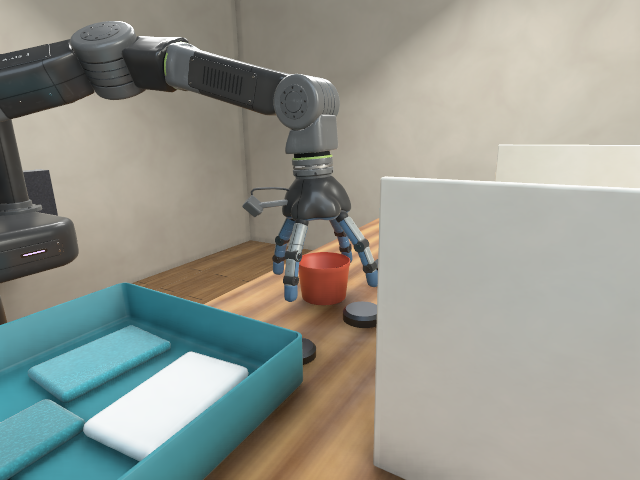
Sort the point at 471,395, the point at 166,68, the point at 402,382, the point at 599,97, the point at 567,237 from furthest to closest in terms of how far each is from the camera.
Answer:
the point at 599,97, the point at 166,68, the point at 402,382, the point at 471,395, the point at 567,237

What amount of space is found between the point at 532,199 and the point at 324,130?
1.167 ft

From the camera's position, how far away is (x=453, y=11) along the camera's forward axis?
241.0cm

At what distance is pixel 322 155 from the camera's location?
551 millimetres

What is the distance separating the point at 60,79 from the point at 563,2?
2515 millimetres

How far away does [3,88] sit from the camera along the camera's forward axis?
0.59 metres

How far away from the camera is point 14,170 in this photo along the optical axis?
2.510 ft

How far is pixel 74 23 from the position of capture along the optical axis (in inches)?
86.60

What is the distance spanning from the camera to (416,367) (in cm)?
28.5

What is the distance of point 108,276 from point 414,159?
2.19m

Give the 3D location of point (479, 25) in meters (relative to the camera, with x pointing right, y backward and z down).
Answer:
(0.955, -2.357, -1.284)

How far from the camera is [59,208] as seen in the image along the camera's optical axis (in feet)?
7.39

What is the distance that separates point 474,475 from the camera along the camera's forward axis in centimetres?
28.2

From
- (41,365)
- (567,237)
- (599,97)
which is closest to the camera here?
(567,237)

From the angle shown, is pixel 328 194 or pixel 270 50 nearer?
pixel 328 194

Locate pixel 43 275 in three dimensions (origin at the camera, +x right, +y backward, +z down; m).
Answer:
(-1.562, -2.224, 0.200)

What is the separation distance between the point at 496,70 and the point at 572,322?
8.405 feet

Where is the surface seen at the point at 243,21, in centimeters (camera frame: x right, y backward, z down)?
(-62.1, -319.6, -177.3)

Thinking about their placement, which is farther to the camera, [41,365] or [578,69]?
[578,69]

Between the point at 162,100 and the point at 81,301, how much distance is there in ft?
8.41

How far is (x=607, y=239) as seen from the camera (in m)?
0.21

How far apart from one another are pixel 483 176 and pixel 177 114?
2.17 metres

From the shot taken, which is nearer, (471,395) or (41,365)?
(471,395)
